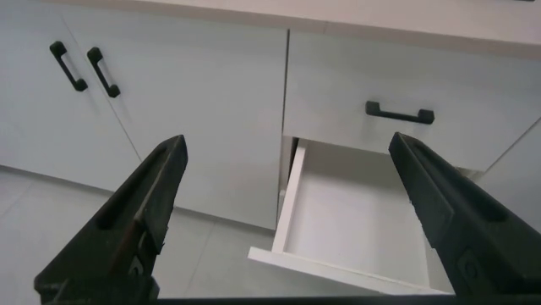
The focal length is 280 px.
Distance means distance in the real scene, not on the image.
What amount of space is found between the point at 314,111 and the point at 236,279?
1.997 ft

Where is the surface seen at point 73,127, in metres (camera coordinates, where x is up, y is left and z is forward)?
(0.070, 0.481, 0.689)

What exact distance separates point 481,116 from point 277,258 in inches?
14.14

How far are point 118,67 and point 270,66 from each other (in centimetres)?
28.4

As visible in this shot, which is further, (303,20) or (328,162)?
(328,162)

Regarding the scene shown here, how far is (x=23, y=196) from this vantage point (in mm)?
1024

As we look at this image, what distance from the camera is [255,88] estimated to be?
45.9cm

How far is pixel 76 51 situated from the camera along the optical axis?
19.54 inches

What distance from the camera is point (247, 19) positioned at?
0.360 m

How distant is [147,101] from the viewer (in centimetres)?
54.8

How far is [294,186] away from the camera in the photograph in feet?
1.637

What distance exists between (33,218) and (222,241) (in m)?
0.685

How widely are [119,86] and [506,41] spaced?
1.976ft

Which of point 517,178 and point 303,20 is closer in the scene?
point 303,20

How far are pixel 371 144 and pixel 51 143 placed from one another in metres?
0.844

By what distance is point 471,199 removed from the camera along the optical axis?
0.285 ft

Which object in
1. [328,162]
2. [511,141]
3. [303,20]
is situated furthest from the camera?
[328,162]

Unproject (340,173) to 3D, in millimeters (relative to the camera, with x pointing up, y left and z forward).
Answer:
(-43, -182, 682)

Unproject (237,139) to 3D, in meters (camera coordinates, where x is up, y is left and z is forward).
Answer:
(0.033, 0.060, 0.569)

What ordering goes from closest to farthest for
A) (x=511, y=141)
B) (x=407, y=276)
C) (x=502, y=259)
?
(x=502, y=259)
(x=511, y=141)
(x=407, y=276)

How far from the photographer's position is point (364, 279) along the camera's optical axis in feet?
1.216

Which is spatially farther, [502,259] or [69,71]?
[69,71]

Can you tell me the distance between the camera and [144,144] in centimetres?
66.3
